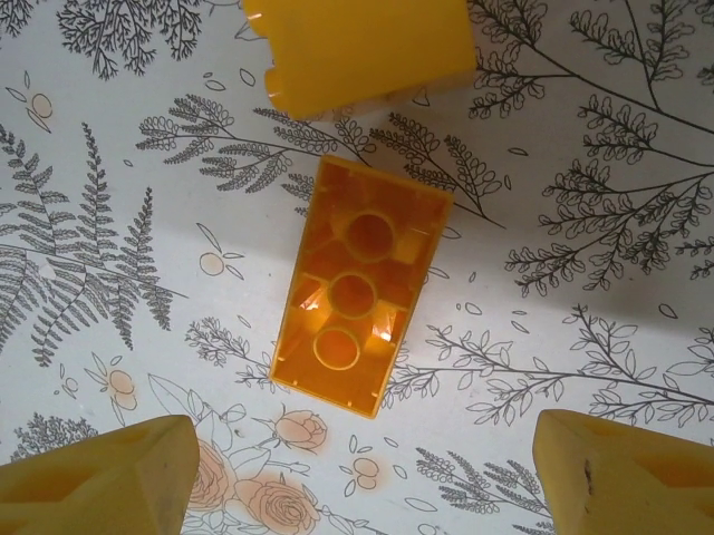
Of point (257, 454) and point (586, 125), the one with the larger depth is point (257, 454).
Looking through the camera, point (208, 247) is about 0.140 metres away.
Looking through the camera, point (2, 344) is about 0.174 metres away.
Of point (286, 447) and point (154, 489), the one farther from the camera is point (286, 447).
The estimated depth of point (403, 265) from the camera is 0.105 metres.
